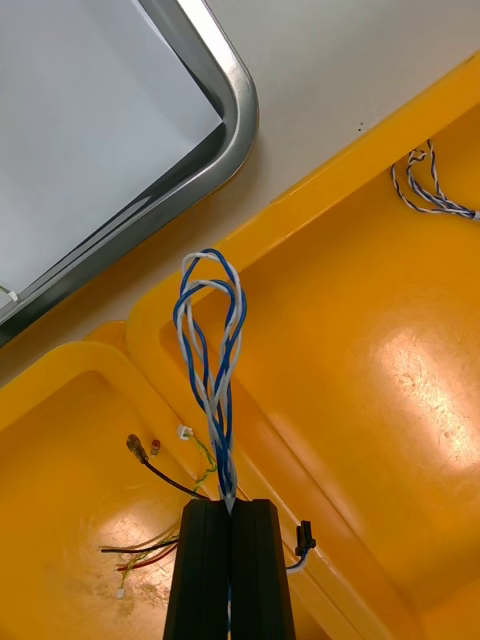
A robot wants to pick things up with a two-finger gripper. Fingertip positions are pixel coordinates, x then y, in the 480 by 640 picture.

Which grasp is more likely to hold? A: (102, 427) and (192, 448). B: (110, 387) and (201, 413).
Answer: A

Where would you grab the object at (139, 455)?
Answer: [[95, 426], [200, 442]]

